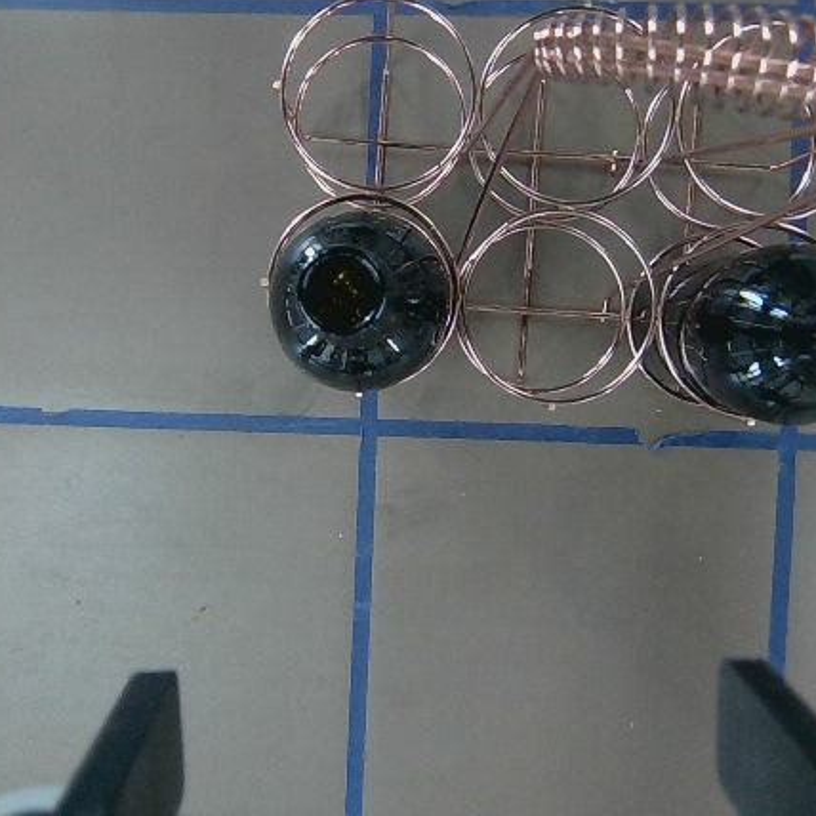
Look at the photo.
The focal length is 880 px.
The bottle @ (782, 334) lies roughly 217 mm from the fingertips.
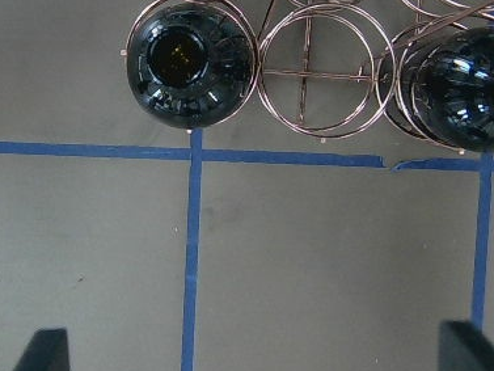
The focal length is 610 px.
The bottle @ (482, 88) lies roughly 216 mm from the fingertips.
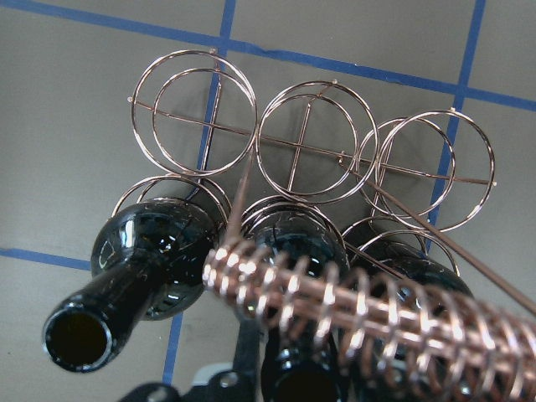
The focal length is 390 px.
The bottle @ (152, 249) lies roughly 91 mm from the fingertips.
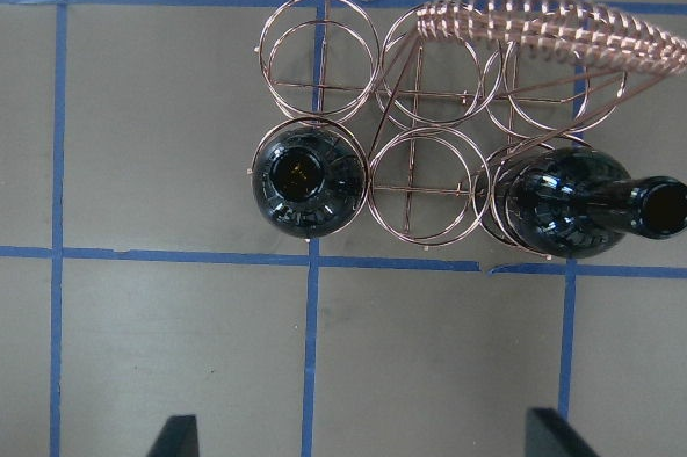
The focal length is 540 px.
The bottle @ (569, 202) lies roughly 216 mm from the fingertips.
